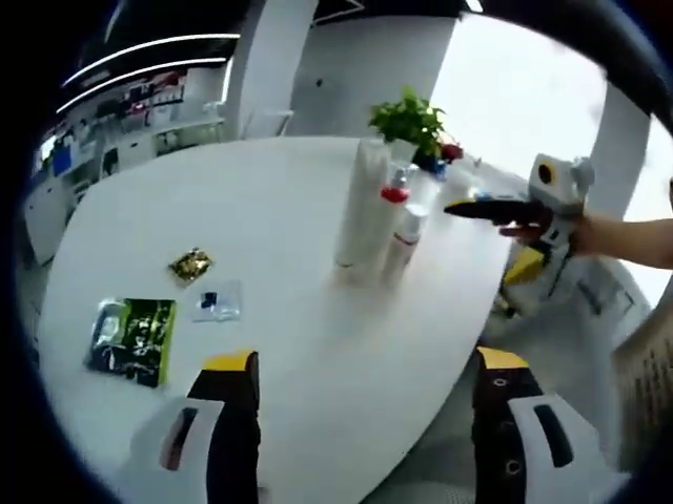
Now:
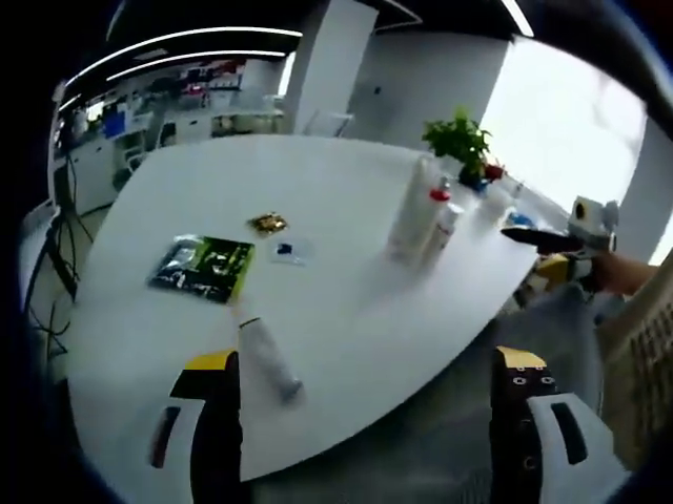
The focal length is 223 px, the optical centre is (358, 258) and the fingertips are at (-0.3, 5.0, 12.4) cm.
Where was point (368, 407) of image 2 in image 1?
[347, 490]
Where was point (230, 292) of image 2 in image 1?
[158, 372]
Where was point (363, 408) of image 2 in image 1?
[341, 493]
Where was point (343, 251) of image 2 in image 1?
[279, 288]
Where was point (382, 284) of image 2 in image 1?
[334, 326]
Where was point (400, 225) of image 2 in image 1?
[347, 239]
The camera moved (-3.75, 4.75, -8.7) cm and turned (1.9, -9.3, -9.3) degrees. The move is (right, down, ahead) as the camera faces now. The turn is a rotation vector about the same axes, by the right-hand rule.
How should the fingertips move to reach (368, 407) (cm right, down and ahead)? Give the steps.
In image 1: (347, 490)
Lens distortion: too large to triangulate
Estimated depth ≈ 19.3 cm
Right of the camera ≈ 1.1 cm
Down from the camera ≈ 15.6 cm
Offset = (right, down, depth) − fingertips = (1.1, 15.6, 19.3) − (-0.3, 5.0, 12.4) = (1.4, 10.6, 6.9) cm
Would the fingertips close on that exact spot? no
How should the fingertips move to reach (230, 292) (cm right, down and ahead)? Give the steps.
In image 1: (158, 372)
Lens distortion: too large to triangulate
Estimated depth ≈ 25.3 cm
Right of the camera ≈ -16.6 cm
Down from the camera ≈ 4.5 cm
Offset = (right, down, depth) − fingertips = (-16.6, 4.5, 25.3) − (-0.3, 5.0, 12.4) = (-16.3, -0.5, 12.9) cm
Would the fingertips close on that exact spot? no
